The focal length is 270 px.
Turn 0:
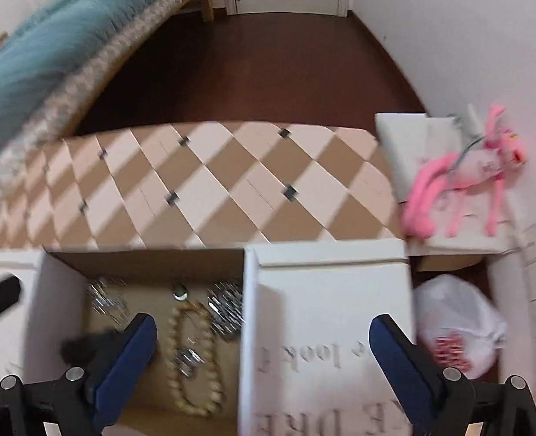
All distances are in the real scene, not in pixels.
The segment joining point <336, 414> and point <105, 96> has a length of 162.9 centimeters.
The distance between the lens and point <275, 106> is 105.3 centimeters.
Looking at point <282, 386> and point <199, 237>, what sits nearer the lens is point <282, 386>.
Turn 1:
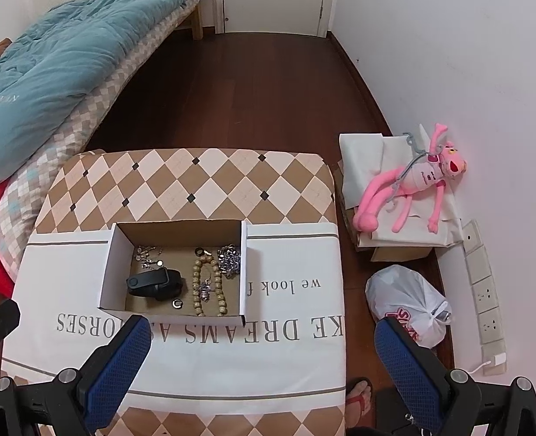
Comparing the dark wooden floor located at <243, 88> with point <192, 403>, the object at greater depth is the dark wooden floor located at <243, 88>.
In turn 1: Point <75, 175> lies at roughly 46.3 centimeters from the camera.
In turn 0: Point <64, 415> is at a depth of 4.0 centimeters.
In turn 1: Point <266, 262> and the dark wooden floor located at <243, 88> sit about 132.3 centimeters from each other.
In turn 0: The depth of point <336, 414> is 16.8 centimeters.
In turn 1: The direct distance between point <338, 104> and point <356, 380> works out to 134.6 centimeters.
